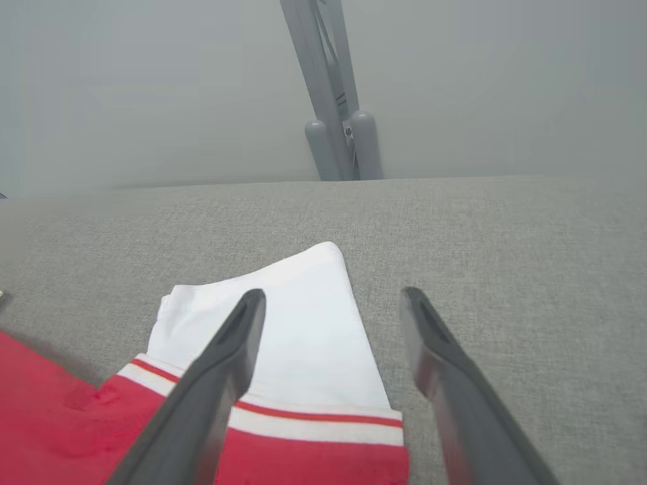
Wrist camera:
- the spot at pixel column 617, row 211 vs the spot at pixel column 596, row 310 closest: the spot at pixel column 596, row 310
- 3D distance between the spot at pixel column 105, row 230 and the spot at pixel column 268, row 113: 33.5 cm
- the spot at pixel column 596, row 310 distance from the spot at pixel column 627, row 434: 6.0 cm
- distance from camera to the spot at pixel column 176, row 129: 61.8 cm
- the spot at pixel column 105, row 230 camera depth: 31.3 cm
